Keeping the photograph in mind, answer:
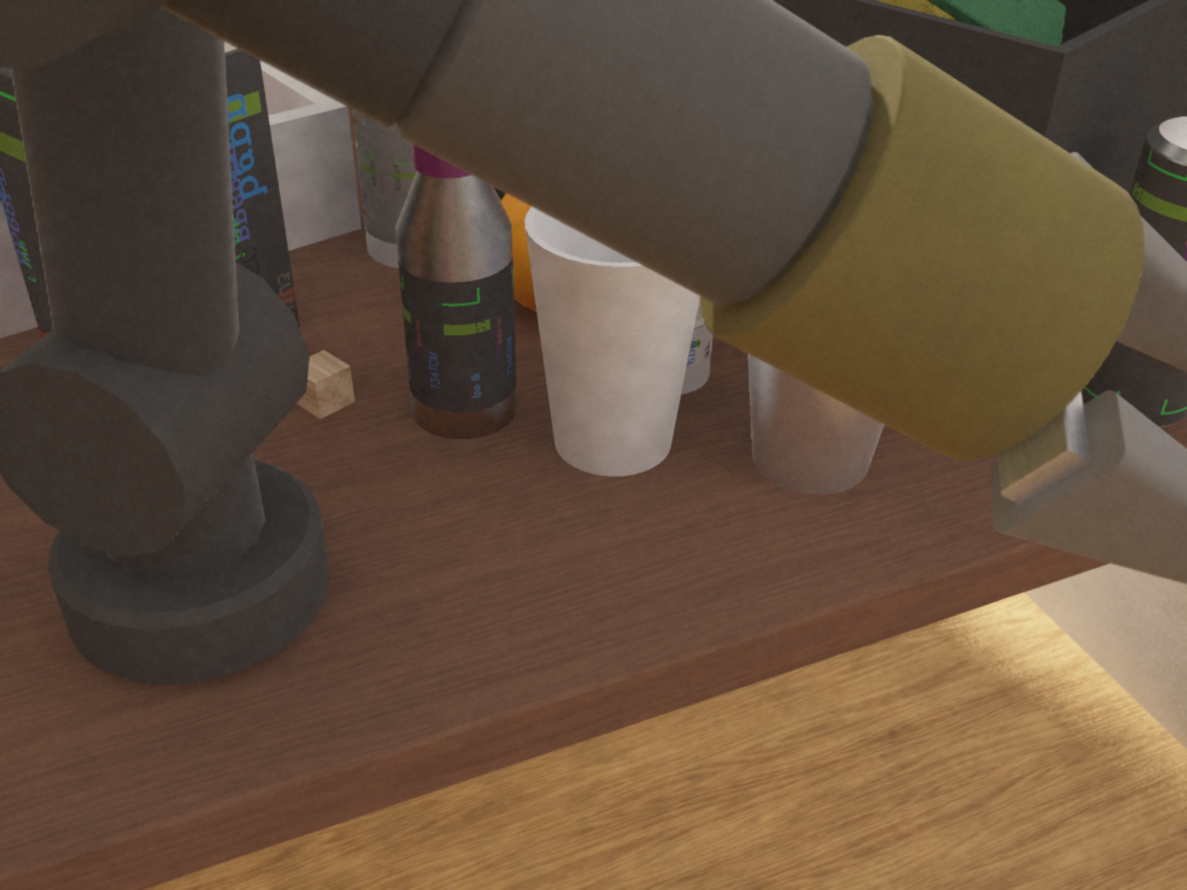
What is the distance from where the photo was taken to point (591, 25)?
0.21 meters

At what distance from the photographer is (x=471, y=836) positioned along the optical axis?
1154 mm

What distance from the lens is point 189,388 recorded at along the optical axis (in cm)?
38.6

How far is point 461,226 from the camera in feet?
1.65

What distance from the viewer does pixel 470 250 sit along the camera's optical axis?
19.90 inches

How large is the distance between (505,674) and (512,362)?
0.17 meters

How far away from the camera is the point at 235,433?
40.3cm

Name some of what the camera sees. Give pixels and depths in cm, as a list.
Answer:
- block (327, 385): 56.6 cm
- bottle (457, 302): 51.8 cm

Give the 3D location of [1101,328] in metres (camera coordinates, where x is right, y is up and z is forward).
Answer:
(0.100, 0.023, 0.243)

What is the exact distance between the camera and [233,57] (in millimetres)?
542

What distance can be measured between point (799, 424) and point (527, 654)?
0.487 ft

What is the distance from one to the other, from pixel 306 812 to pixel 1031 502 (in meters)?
0.27

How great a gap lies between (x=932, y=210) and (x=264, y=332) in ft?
0.85

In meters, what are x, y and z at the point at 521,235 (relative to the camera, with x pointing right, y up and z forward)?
(-0.035, 0.103, 0.607)

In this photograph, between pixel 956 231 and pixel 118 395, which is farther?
pixel 118 395

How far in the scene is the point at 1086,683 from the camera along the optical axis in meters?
1.32

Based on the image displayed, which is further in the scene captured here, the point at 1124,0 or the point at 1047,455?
the point at 1124,0
